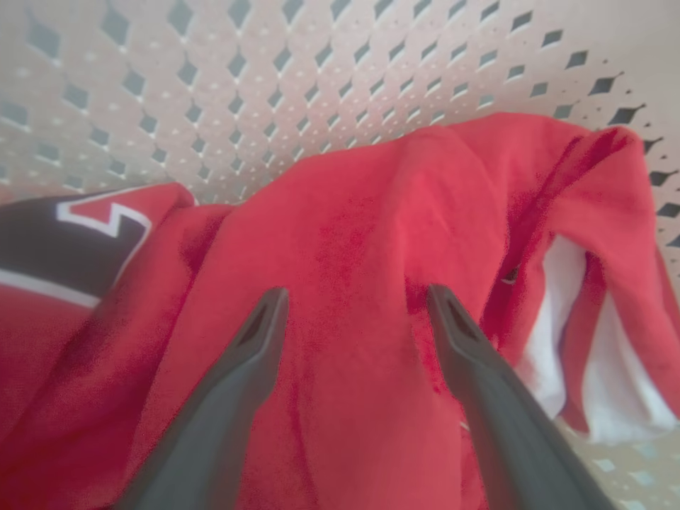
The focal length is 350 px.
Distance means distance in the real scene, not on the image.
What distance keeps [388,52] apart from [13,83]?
0.10 metres

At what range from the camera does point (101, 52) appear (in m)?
0.09

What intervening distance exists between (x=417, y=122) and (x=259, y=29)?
0.236ft

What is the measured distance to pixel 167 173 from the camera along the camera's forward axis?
0.465 ft

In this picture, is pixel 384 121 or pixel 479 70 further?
pixel 384 121

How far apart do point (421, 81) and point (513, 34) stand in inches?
1.31

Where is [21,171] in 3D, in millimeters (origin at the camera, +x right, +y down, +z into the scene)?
(-97, -26, 108)

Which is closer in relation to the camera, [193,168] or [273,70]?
[273,70]

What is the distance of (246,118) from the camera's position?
5.15 inches

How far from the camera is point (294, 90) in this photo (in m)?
0.12

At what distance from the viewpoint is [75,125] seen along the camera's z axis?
104mm

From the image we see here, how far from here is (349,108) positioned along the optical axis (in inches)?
5.50

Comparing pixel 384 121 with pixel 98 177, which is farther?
pixel 384 121

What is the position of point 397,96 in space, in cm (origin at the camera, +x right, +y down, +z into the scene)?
(2.3, -6.1, 13.4)

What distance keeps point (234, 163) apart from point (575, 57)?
129 millimetres

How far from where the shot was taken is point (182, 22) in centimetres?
8.9

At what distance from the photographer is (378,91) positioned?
0.435ft
